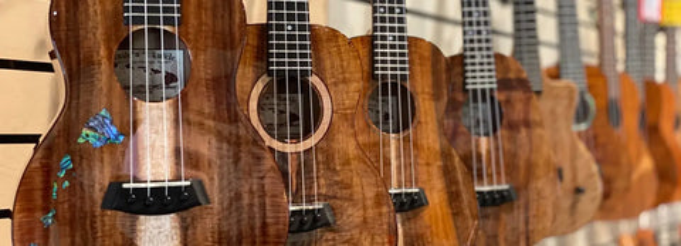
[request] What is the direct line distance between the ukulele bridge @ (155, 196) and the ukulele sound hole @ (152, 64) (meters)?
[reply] 0.121 meters
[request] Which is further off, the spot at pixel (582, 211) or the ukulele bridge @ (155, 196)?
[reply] the spot at pixel (582, 211)
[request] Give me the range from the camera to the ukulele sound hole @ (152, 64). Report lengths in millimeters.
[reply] 947 millimeters
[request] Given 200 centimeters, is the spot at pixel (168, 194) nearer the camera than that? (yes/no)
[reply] yes
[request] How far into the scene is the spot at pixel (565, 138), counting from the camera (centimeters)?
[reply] 132.8 centimeters
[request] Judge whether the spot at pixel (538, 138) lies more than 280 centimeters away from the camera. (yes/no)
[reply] no
